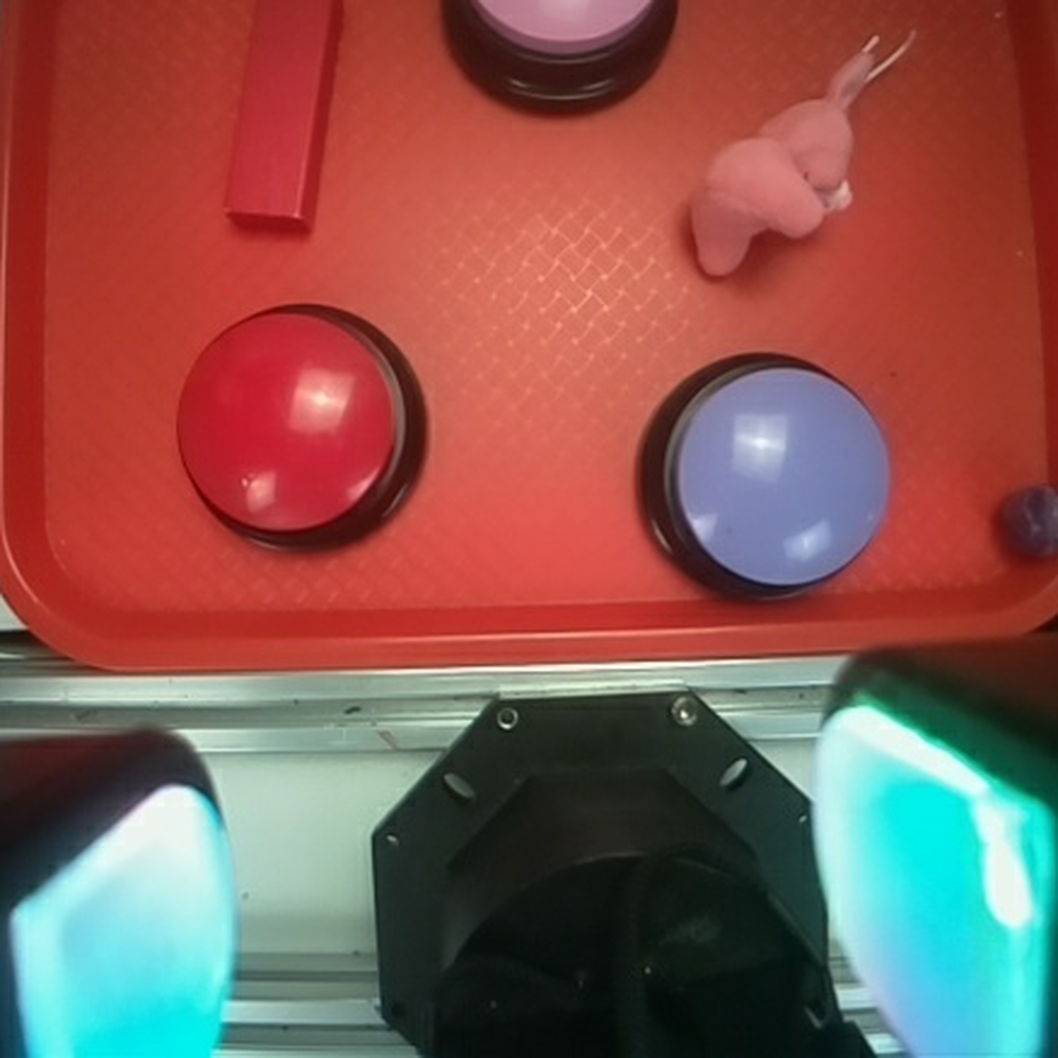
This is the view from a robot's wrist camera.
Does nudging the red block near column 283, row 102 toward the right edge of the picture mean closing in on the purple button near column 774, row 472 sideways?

yes

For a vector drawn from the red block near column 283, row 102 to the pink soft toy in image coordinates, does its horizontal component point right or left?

right

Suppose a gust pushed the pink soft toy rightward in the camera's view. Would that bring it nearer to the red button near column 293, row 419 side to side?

no

